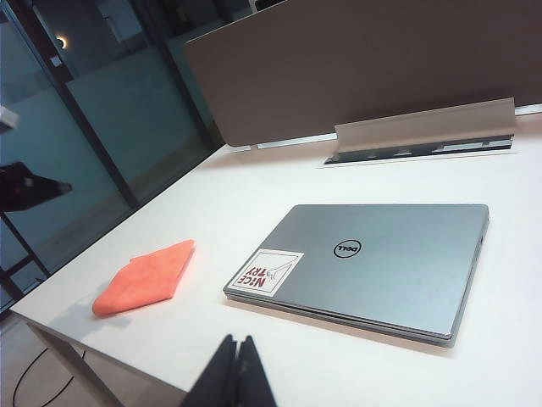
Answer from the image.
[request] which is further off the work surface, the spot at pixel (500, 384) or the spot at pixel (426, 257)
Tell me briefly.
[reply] The spot at pixel (426, 257) is higher.
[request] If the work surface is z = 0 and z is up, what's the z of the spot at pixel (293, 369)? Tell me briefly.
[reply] It's 0 cm up.
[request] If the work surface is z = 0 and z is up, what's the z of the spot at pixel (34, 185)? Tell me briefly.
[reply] Its height is 26 cm.
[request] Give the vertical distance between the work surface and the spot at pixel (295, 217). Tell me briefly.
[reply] Its height is 2 cm.
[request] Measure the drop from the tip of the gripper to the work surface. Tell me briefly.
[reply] The tips are 28 cm up.
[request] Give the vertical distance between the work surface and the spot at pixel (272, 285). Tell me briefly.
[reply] It's 2 cm up.
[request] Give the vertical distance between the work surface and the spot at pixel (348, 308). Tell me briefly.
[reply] It's 2 cm up.
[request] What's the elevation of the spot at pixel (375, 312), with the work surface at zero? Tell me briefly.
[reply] It's 2 cm up.
